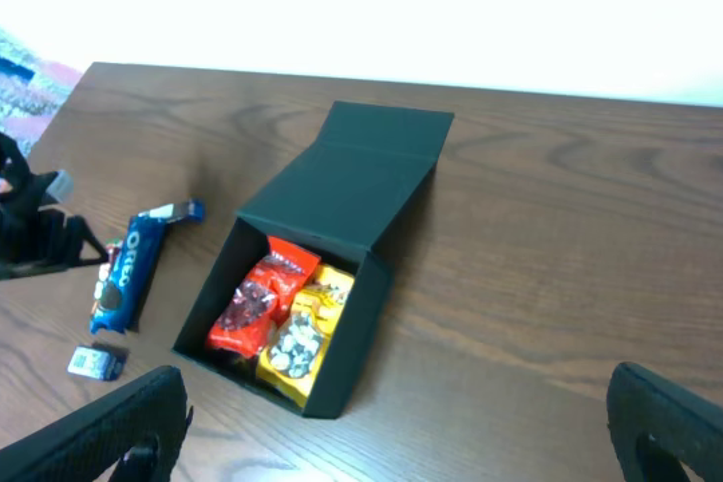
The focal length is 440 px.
Find the depth of the small packet near column 256, row 312. Report lengths in cm. Roughly is fine. Digits only.
Answer:
50
State whether the small packet near column 256, row 312 appears left or right of the gripper.
Answer:
left
